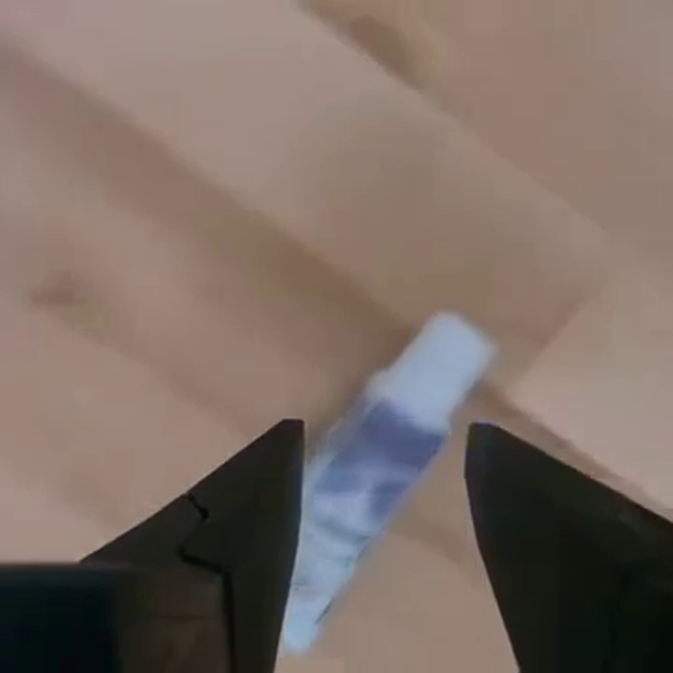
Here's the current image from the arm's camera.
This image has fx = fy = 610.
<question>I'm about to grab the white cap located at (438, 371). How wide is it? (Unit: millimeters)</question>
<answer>16 mm</answer>
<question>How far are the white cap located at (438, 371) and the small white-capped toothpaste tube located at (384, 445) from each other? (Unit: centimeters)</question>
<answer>2.0 cm</answer>
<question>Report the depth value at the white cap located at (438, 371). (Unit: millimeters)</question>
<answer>131 mm</answer>
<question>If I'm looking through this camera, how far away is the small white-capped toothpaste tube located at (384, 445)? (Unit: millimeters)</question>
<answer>134 mm</answer>
